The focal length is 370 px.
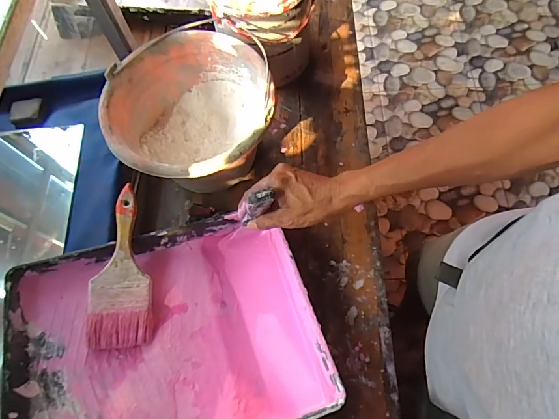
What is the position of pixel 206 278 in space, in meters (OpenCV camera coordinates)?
(-0.104, 0.098, 0.534)

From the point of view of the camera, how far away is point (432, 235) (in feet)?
4.503

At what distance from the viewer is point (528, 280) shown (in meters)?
0.282

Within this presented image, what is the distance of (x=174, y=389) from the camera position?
45.3 centimetres

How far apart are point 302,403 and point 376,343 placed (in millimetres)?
137

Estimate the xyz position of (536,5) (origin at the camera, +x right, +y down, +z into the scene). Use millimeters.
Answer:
(1258, -1000, 1828)

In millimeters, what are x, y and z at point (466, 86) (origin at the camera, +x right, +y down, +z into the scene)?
(815, -534, 1625)

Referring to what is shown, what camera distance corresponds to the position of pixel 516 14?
1799 mm

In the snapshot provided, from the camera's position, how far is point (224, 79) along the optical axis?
0.629m

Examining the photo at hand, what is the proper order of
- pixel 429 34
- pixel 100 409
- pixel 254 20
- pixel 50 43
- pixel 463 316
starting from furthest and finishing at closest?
1. pixel 429 34
2. pixel 50 43
3. pixel 254 20
4. pixel 100 409
5. pixel 463 316

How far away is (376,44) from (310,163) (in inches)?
53.25

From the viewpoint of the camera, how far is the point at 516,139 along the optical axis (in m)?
0.335

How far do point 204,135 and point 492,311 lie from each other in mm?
507

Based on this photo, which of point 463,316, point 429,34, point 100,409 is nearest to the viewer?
point 463,316

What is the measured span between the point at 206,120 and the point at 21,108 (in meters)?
0.342

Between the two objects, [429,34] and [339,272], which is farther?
[429,34]

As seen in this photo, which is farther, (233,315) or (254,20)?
(254,20)

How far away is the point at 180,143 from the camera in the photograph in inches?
24.59

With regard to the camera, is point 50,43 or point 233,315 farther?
point 50,43

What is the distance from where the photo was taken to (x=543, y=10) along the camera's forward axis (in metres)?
1.809

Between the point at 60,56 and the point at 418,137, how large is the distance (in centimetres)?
128.9

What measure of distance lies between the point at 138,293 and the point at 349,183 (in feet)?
0.984

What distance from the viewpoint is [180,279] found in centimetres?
52.9
